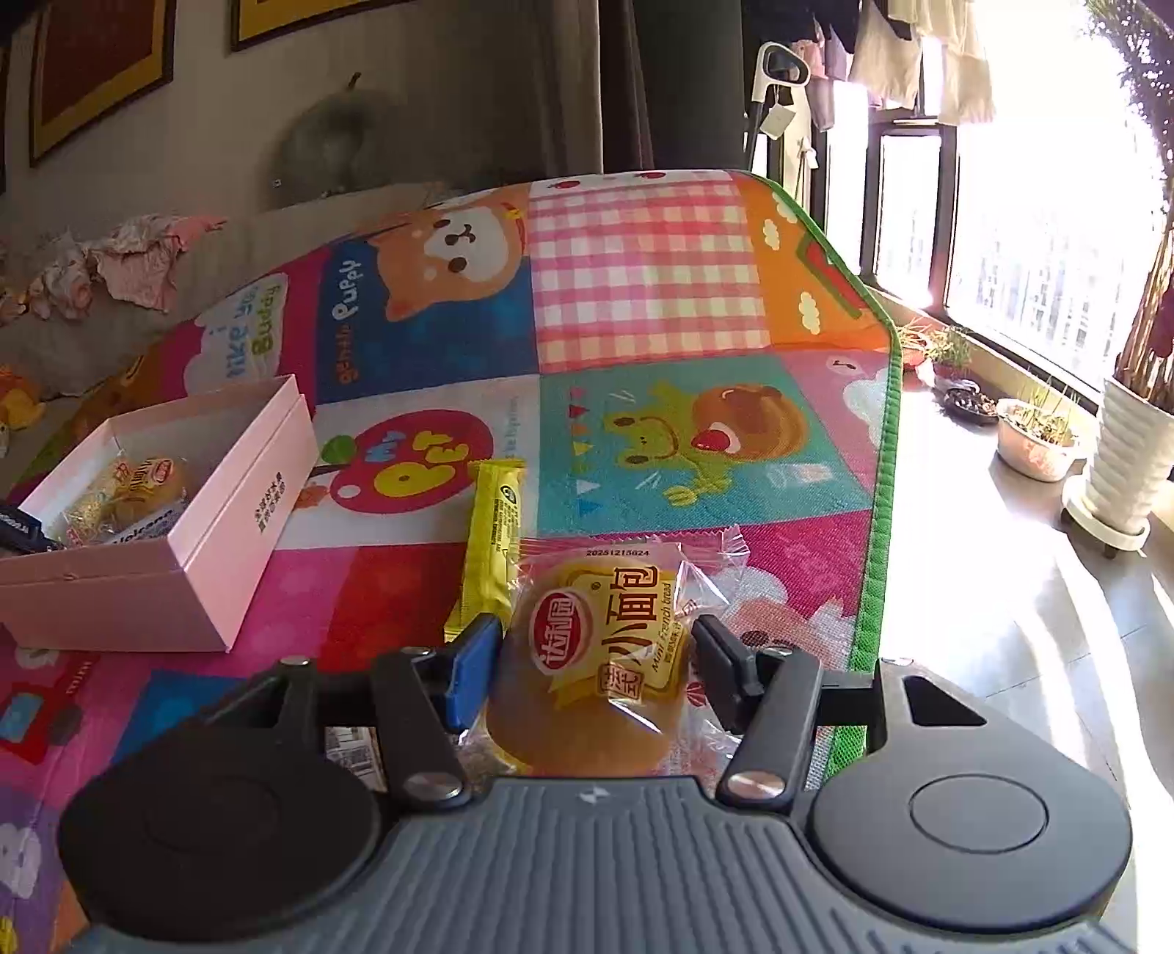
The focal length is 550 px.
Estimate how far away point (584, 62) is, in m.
0.63
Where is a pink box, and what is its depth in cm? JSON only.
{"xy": [243, 529], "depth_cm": 23.9}
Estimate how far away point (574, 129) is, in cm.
70.2
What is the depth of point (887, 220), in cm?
249.3
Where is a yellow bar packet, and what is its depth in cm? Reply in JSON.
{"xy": [491, 543], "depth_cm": 25.4}
